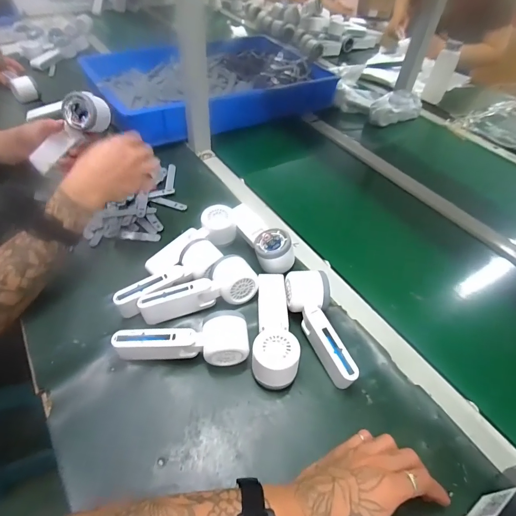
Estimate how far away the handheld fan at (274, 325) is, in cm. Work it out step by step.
Opposite edges: (281, 274), (271, 390)
True size ≈ 15.9 cm
Size in pixels = sqrt((281 - 271)^2 + (390 - 274)^2) = 116 px
Focal length ≈ 340 px
Distance = focal length * true size / size in pixels = 340 * 15.9 / 116 = 46.6 cm
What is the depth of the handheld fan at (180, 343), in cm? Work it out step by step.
Opposite edges: (114, 350), (248, 333)
True size ≈ 17.5 cm
Size in pixels = sqrt((248 - 114)^2 + (350 - 333)^2) = 135 px
Distance = focal length * true size / size in pixels = 340 * 17.5 / 135 = 44.1 cm
